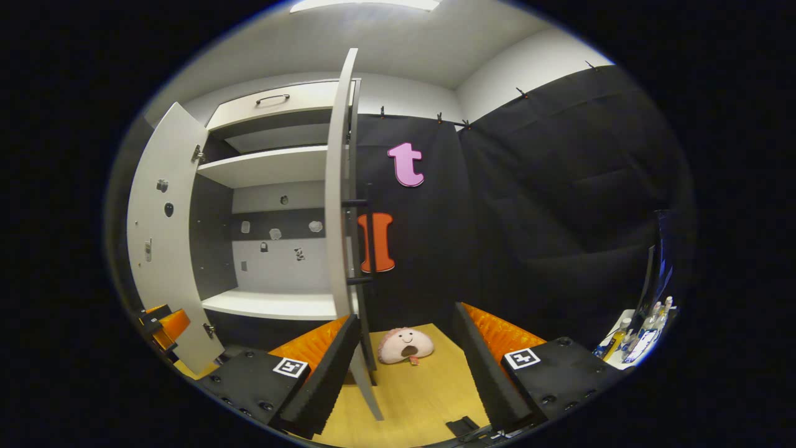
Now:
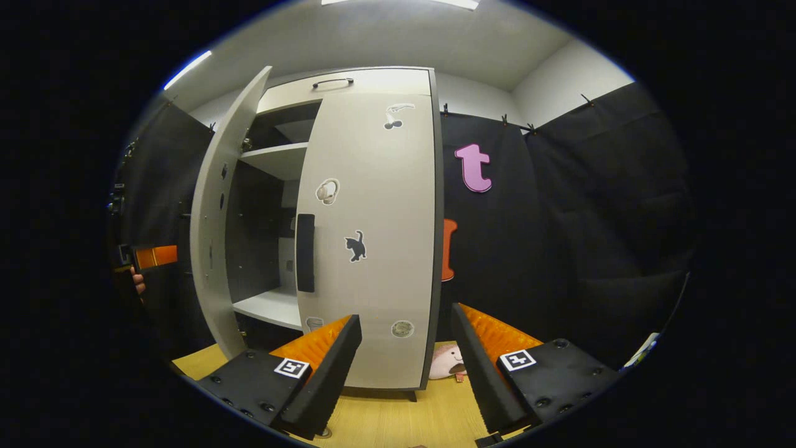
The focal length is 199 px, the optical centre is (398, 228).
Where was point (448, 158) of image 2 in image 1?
[382, 157]
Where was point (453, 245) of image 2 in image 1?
[390, 237]
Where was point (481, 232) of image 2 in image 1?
[417, 223]
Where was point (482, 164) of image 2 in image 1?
[414, 161]
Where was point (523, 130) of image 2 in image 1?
[458, 126]
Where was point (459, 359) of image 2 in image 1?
[408, 342]
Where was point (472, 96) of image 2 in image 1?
[412, 96]
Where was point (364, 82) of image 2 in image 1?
[298, 97]
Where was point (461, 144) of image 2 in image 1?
[393, 144]
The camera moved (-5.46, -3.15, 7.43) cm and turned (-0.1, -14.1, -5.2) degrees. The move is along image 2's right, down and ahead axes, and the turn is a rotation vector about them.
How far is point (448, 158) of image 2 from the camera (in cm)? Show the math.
Match in image 1: (382, 157)
Lens distortion: too large to triangulate
Depth ~ 97.9 cm
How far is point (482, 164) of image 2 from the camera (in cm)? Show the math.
Match in image 1: (414, 161)
Lens distortion: too large to triangulate
Depth ~ 96.2 cm
